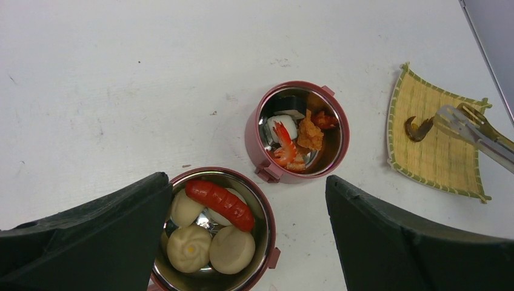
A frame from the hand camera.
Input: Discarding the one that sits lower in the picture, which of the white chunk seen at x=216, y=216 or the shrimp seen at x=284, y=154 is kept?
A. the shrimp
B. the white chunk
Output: A
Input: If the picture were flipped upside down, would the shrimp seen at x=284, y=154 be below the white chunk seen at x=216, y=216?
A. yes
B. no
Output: A
